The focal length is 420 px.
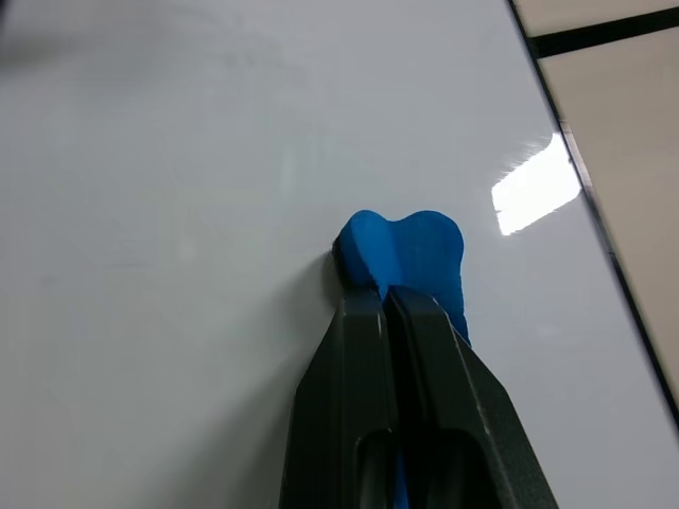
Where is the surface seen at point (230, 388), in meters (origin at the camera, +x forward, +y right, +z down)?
(0.094, -0.023, 0.030)

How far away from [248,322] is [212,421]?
0.076 feet

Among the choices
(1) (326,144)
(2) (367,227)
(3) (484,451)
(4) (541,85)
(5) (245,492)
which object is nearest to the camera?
(3) (484,451)

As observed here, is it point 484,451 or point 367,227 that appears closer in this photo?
point 484,451

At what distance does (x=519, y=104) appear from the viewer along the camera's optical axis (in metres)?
0.149

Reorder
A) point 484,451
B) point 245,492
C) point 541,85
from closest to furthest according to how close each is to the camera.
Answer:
point 484,451 → point 245,492 → point 541,85

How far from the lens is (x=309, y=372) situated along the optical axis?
67 mm

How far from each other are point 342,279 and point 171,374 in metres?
0.047

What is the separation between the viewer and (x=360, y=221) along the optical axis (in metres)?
0.106

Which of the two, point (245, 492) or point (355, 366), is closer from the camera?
point (355, 366)

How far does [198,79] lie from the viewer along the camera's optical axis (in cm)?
12.8

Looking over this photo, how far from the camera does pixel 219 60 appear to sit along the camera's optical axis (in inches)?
5.23

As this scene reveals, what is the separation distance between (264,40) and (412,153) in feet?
0.203

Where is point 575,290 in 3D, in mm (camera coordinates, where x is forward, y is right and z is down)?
(124, 72, 11)

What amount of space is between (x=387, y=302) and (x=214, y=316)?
4.2 centimetres

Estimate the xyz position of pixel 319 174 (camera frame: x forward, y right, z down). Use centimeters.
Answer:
(12.4, -0.4, -2.4)

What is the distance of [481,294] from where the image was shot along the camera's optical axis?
12.0 centimetres

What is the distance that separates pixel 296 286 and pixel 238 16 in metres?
0.097

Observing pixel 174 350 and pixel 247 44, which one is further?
pixel 247 44

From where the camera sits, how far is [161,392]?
91mm

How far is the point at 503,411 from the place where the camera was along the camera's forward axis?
0.205 feet

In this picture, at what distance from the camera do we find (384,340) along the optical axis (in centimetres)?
7.0

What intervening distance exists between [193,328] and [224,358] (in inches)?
0.41
